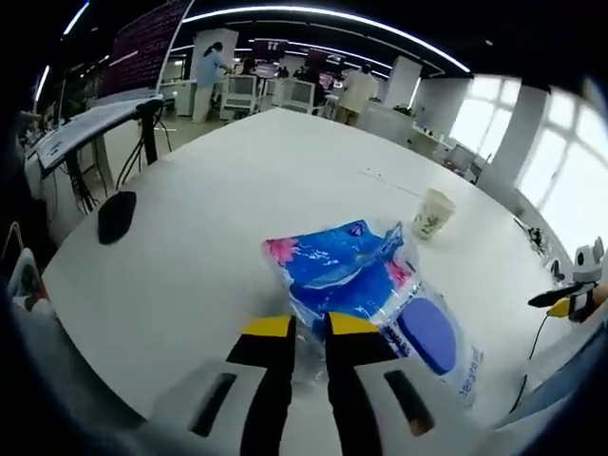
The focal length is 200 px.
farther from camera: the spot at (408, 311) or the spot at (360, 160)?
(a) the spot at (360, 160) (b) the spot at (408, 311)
(a) the spot at (360, 160)
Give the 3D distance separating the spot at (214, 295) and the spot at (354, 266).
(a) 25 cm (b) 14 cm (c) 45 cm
(b) 14 cm
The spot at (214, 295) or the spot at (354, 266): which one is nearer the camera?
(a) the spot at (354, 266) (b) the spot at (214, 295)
(a) the spot at (354, 266)
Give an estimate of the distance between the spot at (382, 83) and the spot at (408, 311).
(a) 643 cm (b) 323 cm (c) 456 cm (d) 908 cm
(a) 643 cm
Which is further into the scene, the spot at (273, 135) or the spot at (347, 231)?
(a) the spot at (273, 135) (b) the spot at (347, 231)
(a) the spot at (273, 135)
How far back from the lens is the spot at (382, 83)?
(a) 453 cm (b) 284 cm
(a) 453 cm
